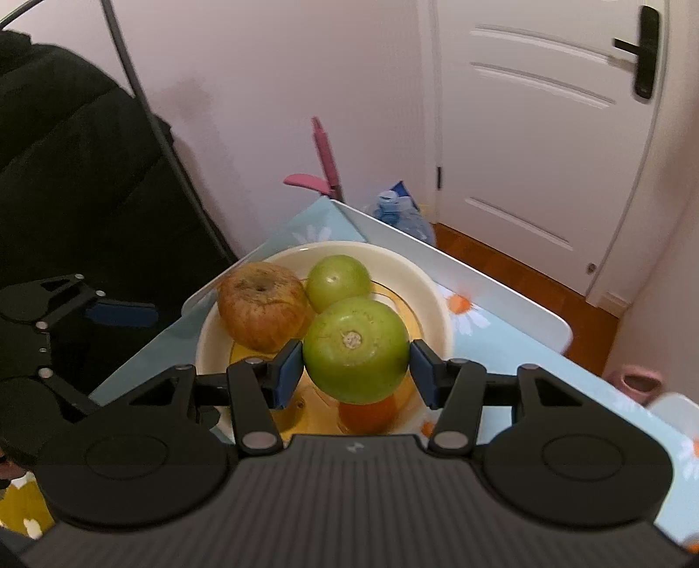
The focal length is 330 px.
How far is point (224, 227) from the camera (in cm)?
78.5
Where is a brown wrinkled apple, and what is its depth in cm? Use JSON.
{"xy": [262, 306], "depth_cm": 22.1}
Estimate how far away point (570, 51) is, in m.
0.61
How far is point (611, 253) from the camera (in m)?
0.88
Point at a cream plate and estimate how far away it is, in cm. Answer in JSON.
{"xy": [437, 302], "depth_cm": 24.1}
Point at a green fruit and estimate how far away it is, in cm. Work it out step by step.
Position in the image: (339, 282)
Endpoints: (305, 291), (366, 269)
Span in pixels = √((366 - 305)² + (291 - 269)²) = 65 px
Physical span ≈ 5.1 cm
Depth = focal length × physical span / span in pixels = 330 × 5.1 / 65 = 25.9 cm
